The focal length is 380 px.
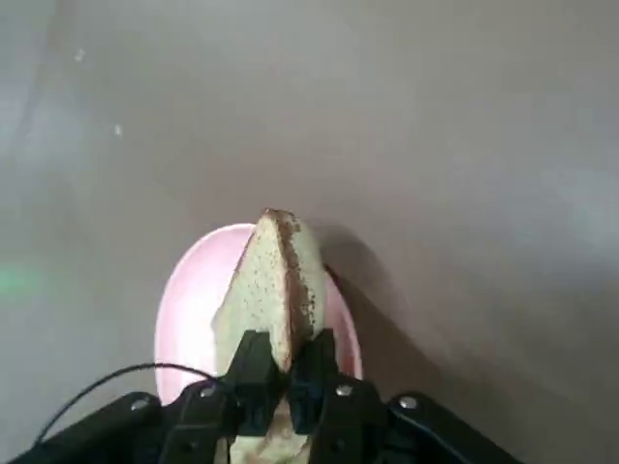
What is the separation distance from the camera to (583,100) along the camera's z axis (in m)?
0.188

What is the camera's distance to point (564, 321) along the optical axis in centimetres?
18.4

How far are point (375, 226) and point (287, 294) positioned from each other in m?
0.130

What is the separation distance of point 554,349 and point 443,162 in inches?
4.62

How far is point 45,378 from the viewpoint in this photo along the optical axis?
20.04 inches

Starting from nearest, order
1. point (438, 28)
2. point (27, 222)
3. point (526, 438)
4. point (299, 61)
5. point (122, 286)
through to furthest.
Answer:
point (526, 438)
point (438, 28)
point (299, 61)
point (122, 286)
point (27, 222)

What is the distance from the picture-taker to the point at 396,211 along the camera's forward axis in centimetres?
24.0

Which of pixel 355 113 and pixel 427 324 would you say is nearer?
pixel 427 324

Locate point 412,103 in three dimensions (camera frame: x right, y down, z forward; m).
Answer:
(0.066, -0.083, 0.241)

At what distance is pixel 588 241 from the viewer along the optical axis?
18.2 cm

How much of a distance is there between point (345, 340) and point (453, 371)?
64 mm

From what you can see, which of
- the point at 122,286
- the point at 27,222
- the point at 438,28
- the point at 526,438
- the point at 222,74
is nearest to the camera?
the point at 526,438

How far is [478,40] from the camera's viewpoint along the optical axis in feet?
0.725

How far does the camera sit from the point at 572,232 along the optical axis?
0.186 meters

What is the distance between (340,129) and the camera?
0.888 feet

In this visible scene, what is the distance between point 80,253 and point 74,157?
13.8cm

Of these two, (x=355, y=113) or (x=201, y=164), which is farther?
(x=201, y=164)

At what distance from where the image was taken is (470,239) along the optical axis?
21.3 cm

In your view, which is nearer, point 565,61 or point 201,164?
point 565,61

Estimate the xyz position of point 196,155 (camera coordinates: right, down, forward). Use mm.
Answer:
(-109, -74, 362)

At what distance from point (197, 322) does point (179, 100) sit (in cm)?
22.5

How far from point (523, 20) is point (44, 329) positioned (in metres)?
0.639

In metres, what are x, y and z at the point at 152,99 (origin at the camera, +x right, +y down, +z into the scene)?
(-0.173, -0.147, 0.414)
